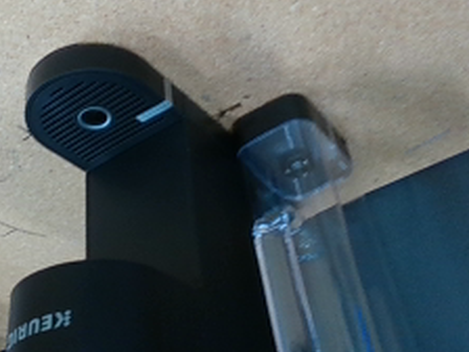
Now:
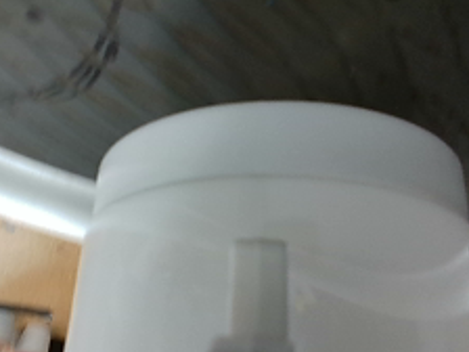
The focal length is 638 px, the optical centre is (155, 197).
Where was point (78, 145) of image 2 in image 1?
out of view
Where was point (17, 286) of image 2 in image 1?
out of view
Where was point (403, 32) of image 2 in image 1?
out of view
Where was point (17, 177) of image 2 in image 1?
out of view
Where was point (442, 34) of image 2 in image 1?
out of view
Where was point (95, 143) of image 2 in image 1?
out of view
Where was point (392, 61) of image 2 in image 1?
out of view
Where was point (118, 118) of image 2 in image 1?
out of view
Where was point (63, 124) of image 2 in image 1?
out of view
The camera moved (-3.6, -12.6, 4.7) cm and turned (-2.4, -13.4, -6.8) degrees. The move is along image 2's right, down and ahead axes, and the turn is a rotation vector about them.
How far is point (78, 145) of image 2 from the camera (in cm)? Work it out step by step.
Match in image 1: out of view, so can't triangulate
Estimated depth: about 16.1 cm
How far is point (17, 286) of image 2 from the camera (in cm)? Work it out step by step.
Match in image 1: out of view, so can't triangulate
Estimated depth: about 75.0 cm
